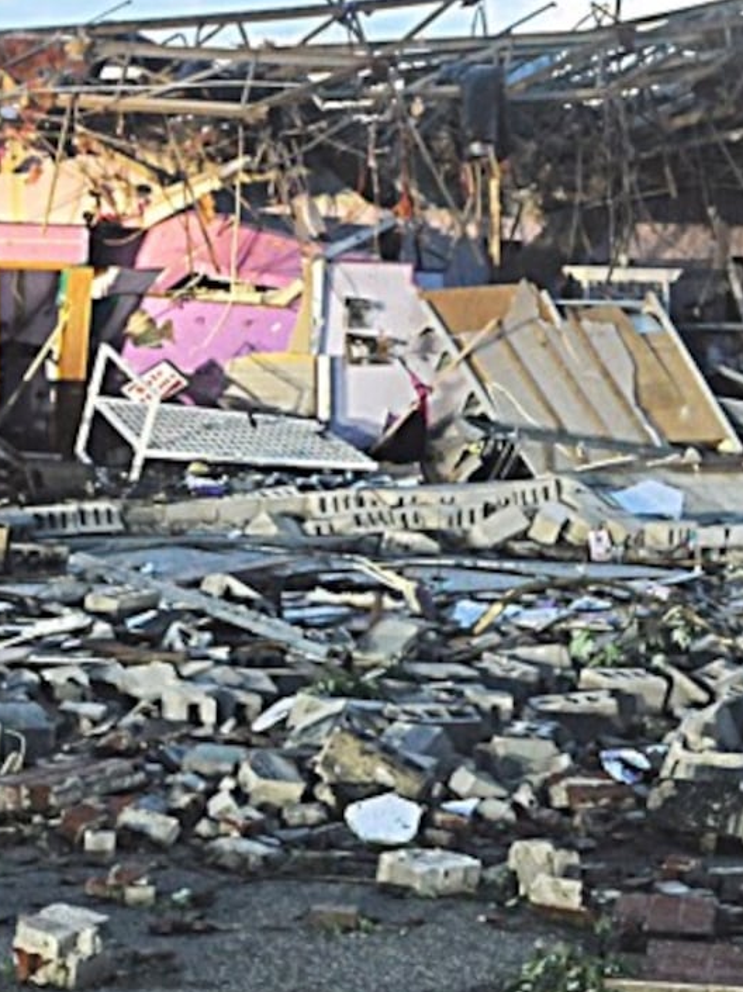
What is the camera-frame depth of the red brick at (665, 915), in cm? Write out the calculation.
Opposite edges: (612, 914), (718, 916)
Real span across the line of sight ≈ 31.2 cm
Span in pixels = √((718 - 612)² + (916 - 914)²) = 106 px
Focal length ≈ 1800 px
Depth = focal length · real span / span in pixels = 1800 · 31.2 / 106 = 529.8 cm
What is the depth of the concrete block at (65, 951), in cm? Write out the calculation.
Opposite edges: (10, 945), (106, 945)
Real span across the line of sight ≈ 25.7 cm
Span in pixels = 106 - 10 = 96 px
Depth = focal length · real span / span in pixels = 1800 · 25.7 / 96 = 481.9 cm
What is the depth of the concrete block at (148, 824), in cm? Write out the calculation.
Opposite edges: (118, 813), (179, 837)
Real span across the line of sight ≈ 22.9 cm
Span in pixels = √((179 - 118)² + (837 - 813)²) = 66 px
Depth = focal length · real span / span in pixels = 1800 · 22.9 / 66 = 624.5 cm
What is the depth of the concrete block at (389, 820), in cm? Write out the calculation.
Opposite edges: (343, 818), (423, 818)
Real span across the line of sight ≈ 28.4 cm
Span in pixels = 423 - 343 = 80 px
Depth = focal length · real span / span in pixels = 1800 · 28.4 / 80 = 639.0 cm
